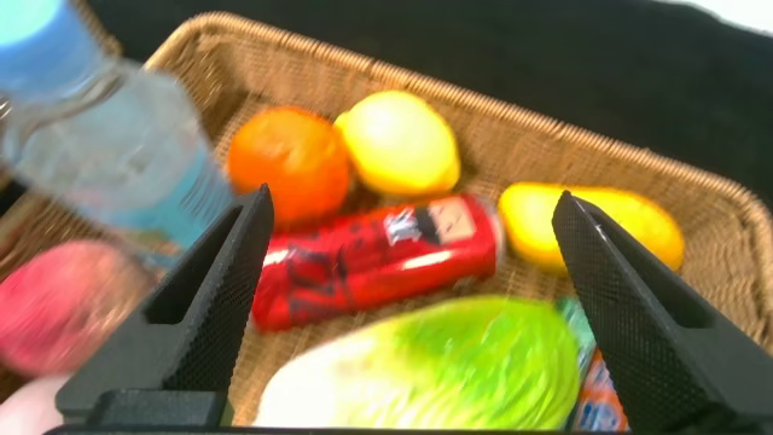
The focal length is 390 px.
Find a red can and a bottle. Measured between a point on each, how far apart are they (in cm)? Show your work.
Red can: pixel (379, 257), depth ≈ 22.0 cm
Bottle: pixel (105, 144), depth ≈ 13.4 cm
Gap across the image ≈ 10.5 cm
Depth gap = 22.0 - 13.4 = 8.6 cm
Distance = √(gap across the image² + depth gap²) = √(10.5² + 8.6²) = 13.6 cm
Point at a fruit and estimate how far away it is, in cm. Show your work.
Pixel: (399, 134)
Edges: (377, 93), (425, 194)
Size in pixels = √((425 - 377)² + (194 - 93)²) = 112 px
Actual size ≈ 7.2 cm
Distance from the camera = focal length · actual size / size in pixels = 390 · 7.2 / 112 = 25.1 cm
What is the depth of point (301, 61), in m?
0.28
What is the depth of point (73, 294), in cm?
18.1
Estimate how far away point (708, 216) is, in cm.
26.7
